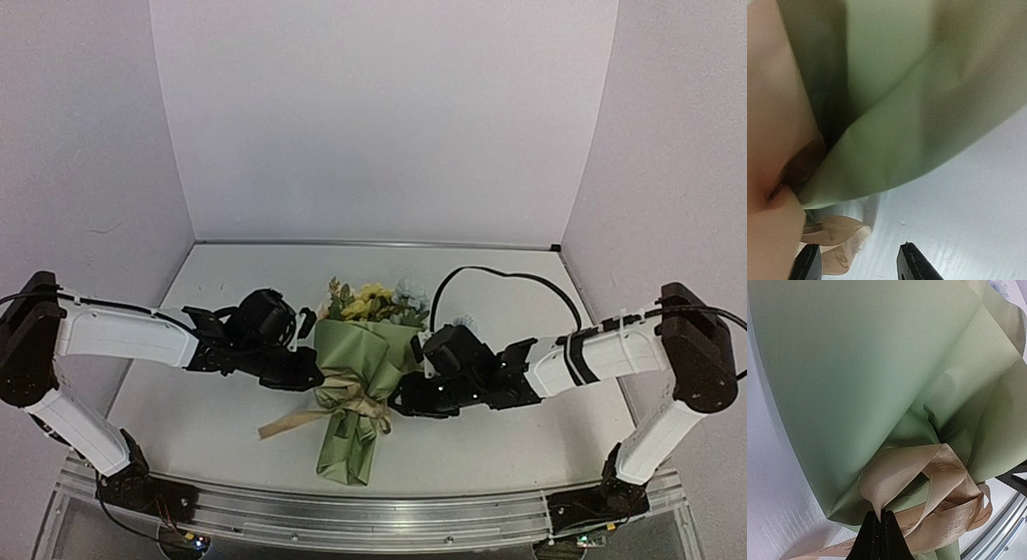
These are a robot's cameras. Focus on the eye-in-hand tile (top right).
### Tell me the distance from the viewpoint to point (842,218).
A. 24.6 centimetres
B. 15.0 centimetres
B

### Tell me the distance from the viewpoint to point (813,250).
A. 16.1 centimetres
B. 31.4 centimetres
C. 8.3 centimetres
C

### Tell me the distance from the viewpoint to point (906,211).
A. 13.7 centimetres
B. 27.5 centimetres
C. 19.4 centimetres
A

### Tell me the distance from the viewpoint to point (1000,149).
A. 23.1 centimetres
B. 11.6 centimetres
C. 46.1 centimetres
B

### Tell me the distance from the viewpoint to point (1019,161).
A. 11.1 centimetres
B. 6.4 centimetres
A

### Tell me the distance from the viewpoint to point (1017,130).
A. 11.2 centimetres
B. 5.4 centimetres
A

